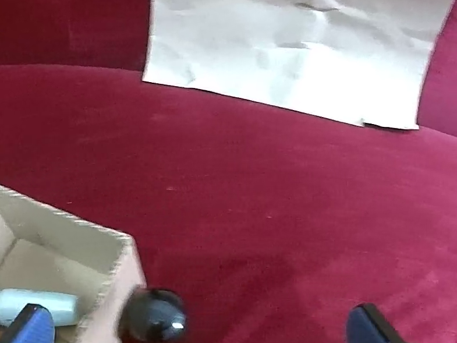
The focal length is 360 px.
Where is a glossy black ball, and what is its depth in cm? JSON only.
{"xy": [155, 315], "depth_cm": 19.4}
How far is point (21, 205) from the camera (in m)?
0.211
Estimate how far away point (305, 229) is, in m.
0.270
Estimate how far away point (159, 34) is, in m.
0.362
